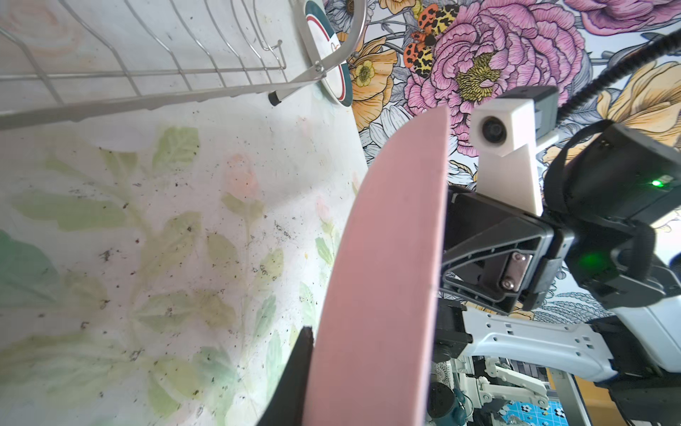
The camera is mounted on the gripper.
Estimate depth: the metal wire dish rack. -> The distance from the camera to the metal wire dish rack is 14.2 cm.
